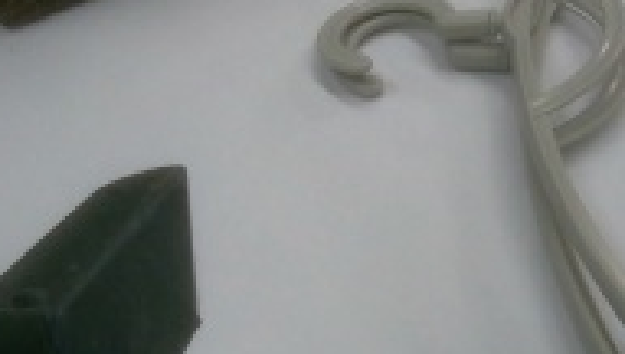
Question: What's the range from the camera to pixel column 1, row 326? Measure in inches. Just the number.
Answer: 3

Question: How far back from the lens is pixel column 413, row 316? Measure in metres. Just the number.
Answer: 0.23

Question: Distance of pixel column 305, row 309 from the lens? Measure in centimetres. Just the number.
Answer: 24

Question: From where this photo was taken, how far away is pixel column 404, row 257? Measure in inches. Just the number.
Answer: 10

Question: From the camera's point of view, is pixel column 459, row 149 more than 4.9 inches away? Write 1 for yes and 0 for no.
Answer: 1

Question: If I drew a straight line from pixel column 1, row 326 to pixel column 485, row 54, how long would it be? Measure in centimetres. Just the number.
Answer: 27

